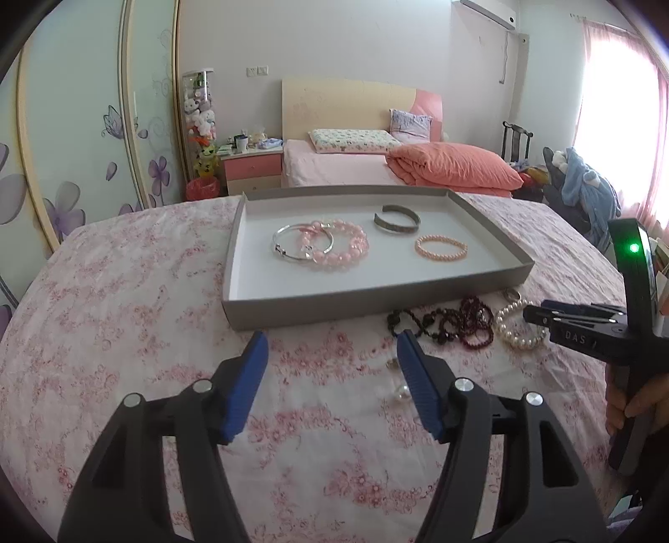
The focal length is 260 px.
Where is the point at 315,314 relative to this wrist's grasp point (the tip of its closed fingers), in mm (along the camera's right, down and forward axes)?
(-14, -2, 66)

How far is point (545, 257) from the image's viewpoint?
309 mm

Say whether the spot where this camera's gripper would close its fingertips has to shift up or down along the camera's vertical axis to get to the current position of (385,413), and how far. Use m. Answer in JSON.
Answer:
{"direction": "down", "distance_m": 0.058}

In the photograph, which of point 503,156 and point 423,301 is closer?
point 423,301

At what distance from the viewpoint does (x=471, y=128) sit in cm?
219.6

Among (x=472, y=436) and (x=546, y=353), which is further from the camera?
(x=546, y=353)

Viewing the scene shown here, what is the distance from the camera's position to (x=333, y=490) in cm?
10.8

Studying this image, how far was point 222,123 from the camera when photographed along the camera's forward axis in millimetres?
1725

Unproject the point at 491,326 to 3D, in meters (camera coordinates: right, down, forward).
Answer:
(0.147, 0.050, 0.204)

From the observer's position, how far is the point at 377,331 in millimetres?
202

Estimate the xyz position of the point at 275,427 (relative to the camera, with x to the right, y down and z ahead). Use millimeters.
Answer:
(-37, 98, 137)

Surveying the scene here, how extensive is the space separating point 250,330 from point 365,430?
11.6cm

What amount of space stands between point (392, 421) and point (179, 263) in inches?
10.35

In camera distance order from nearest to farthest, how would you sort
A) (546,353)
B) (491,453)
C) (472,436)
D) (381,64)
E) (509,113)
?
(472,436)
(491,453)
(546,353)
(381,64)
(509,113)

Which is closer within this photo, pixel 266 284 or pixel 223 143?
pixel 266 284

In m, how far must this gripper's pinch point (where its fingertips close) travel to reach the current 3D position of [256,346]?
0.045

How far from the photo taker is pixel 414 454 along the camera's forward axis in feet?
0.411

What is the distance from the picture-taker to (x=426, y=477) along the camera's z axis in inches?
4.39

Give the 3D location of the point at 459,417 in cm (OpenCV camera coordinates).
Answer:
(3.8, 4.4, 6.1)

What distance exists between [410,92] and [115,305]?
8.187 feet

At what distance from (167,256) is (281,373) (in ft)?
0.686

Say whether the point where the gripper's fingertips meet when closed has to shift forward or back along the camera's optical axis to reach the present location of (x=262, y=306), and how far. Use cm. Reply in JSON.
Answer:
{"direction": "forward", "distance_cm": 4.8}

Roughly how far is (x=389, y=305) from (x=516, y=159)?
2.832 metres

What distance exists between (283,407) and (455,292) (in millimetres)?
176

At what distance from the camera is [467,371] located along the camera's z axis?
172mm

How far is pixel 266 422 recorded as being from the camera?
0.457ft

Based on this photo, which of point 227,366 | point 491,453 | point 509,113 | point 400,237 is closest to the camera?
point 227,366
